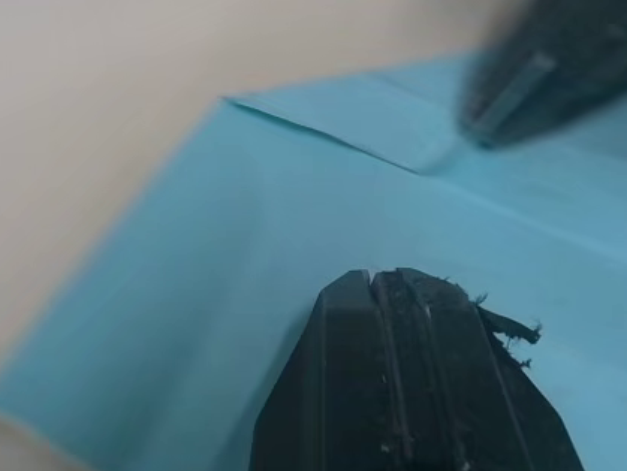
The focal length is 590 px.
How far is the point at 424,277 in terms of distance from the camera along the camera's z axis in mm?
82

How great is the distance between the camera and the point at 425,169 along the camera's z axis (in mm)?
116

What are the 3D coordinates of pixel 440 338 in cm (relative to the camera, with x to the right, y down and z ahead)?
(1.5, 1.2, 6.8)

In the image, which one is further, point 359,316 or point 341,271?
point 341,271

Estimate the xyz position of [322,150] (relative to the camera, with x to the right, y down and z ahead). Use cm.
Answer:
(0.2, -1.7, 11.7)

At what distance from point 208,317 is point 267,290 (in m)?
0.011

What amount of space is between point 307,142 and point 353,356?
0.202 feet

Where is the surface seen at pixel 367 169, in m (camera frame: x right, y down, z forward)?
(0.011, -0.013, 0.116)

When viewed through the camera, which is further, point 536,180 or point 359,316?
point 536,180

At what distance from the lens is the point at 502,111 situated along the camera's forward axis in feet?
0.366

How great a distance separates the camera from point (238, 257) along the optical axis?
10.5 cm

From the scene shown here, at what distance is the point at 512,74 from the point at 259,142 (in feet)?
0.164

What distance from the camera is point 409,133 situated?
0.120 metres

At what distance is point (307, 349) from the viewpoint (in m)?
0.070

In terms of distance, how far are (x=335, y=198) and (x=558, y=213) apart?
0.143 feet

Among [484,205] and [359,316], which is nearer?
[359,316]

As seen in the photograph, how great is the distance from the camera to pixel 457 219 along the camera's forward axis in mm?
111

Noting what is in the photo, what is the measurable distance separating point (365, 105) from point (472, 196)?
1.16 inches

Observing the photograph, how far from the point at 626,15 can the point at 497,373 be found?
0.077 meters

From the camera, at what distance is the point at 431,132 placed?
0.394ft

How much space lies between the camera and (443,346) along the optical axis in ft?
0.219
